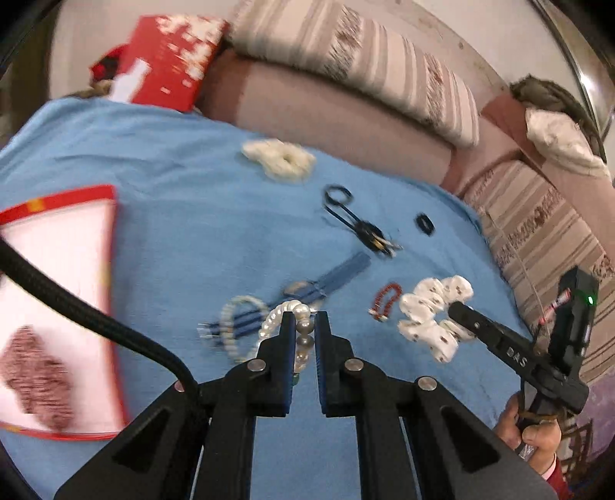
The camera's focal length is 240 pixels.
Prompt: Find a sofa. Give the pixel, then the depth in inches. If it isn't there, say "absent".
Response: x=327, y=104, 19 inches

Prompt: Tell me which of the spot at x=497, y=227 and the spot at x=360, y=329 sits nearer to the lens.
Response: the spot at x=360, y=329

Prompt: I want to know how far the spot at x=402, y=227 is from the spot at x=492, y=136. Roughly is fine.
Response: about 25 inches

